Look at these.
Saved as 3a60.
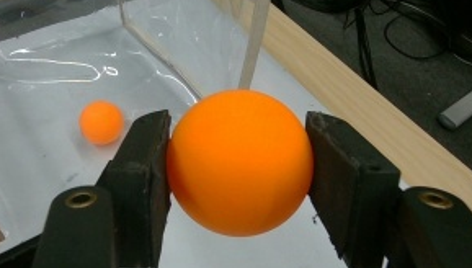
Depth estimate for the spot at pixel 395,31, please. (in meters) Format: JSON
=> {"answer_m": 1.57}
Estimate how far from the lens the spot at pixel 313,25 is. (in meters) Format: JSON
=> {"answer_m": 1.51}
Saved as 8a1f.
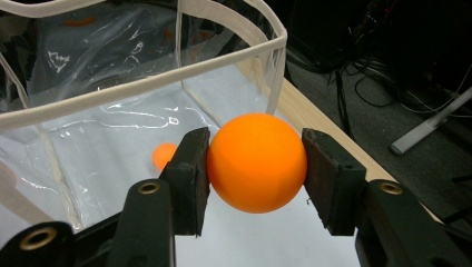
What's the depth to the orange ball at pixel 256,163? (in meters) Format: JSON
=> {"answer_m": 0.07}
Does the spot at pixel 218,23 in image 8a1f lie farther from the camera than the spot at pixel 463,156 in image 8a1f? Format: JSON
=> {"answer": false}
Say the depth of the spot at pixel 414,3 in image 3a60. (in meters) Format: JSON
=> {"answer_m": 1.69}
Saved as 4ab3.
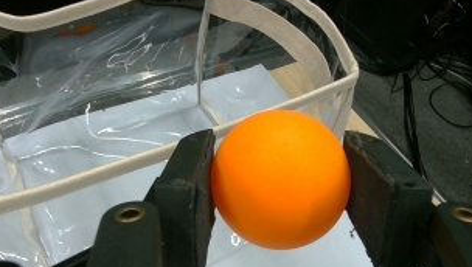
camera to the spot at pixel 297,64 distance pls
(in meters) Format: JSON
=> {"answer_m": 0.56}
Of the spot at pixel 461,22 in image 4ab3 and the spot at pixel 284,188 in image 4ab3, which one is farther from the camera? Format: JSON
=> {"answer": "spot at pixel 461,22 in image 4ab3"}
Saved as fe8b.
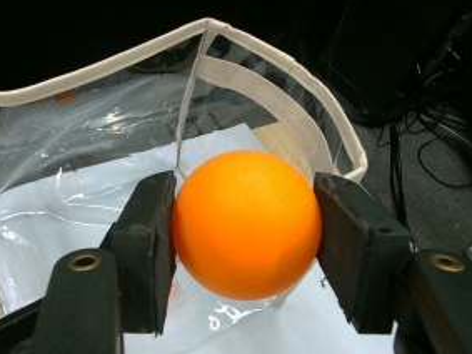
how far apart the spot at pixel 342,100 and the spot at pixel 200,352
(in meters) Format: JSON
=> {"answer_m": 1.48}
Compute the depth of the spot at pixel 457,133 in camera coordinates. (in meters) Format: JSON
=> {"answer_m": 1.70}
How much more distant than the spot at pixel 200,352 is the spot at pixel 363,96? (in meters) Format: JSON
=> {"answer_m": 1.26}
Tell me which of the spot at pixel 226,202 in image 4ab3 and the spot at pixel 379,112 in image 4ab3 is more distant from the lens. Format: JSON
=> {"answer": "spot at pixel 379,112 in image 4ab3"}
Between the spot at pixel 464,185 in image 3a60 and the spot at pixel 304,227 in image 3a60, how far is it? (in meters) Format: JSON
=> {"answer_m": 0.20}
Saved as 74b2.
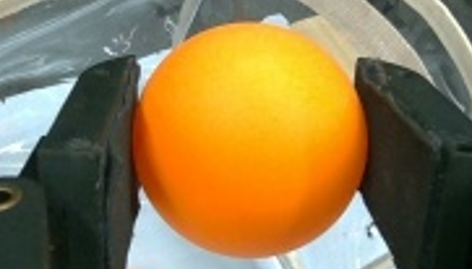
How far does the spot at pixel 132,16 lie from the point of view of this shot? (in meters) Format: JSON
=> {"answer_m": 0.31}
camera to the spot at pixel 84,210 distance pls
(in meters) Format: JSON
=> {"answer_m": 0.07}
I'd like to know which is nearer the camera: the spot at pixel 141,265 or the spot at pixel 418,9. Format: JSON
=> {"answer": "spot at pixel 418,9"}
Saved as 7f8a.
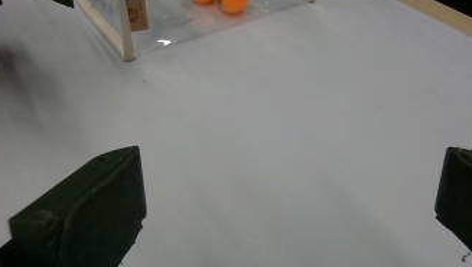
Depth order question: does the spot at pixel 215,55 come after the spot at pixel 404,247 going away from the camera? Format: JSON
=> {"answer": true}
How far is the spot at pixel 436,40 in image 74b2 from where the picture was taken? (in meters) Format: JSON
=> {"answer_m": 0.25}
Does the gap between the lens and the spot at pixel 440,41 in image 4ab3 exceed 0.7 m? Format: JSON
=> {"answer": true}
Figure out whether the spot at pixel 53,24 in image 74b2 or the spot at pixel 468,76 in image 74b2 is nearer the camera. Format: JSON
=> {"answer": "spot at pixel 468,76 in image 74b2"}
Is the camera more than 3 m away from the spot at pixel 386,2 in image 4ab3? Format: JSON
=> {"answer": false}
